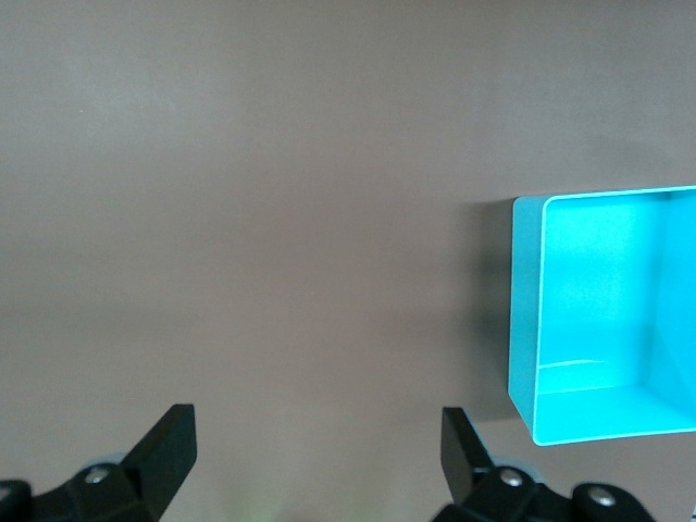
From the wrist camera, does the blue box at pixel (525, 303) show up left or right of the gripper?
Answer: right
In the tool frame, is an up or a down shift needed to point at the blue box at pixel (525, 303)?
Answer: down
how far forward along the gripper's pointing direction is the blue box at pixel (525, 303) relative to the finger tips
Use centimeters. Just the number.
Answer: 37
